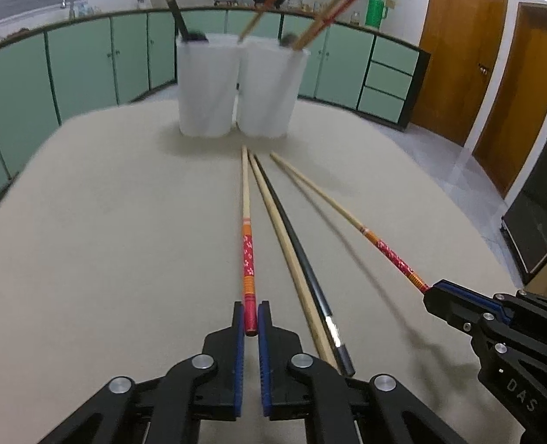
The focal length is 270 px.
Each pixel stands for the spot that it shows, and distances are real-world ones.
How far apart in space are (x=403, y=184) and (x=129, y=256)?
31.8 centimetres

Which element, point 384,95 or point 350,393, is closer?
point 350,393

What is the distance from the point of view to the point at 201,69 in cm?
24.2

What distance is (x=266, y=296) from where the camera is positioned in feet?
0.56

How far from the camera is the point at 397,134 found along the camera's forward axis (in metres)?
2.01

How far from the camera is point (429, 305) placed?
14.4cm

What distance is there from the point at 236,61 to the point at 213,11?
2.21m

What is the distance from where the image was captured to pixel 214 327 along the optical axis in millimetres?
148

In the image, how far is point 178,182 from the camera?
0.791ft

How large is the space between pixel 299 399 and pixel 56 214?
0.25 m

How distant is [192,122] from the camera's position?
0.29 metres

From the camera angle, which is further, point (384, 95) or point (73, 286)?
point (384, 95)

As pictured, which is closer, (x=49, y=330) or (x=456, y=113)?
(x=49, y=330)

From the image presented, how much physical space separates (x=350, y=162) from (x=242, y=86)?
0.16 metres

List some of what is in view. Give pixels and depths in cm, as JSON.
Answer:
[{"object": "beige table", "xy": [97, 248], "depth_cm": 17.2}, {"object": "plain wooden chopstick", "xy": [285, 244], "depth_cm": 20.2}]

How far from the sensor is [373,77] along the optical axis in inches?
72.25

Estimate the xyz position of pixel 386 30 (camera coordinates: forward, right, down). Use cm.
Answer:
(190.1, 111.4, -183.7)

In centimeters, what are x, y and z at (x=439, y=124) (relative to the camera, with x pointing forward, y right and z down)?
(236.1, 181.3, -107.5)
